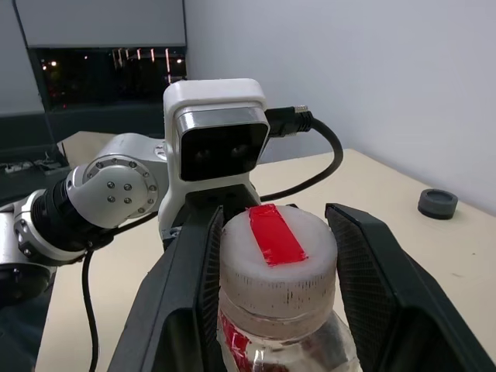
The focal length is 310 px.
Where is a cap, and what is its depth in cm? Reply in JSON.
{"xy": [277, 260], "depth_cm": 8.2}
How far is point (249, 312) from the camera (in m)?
0.09
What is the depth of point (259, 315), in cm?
8.4
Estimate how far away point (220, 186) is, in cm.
17.1
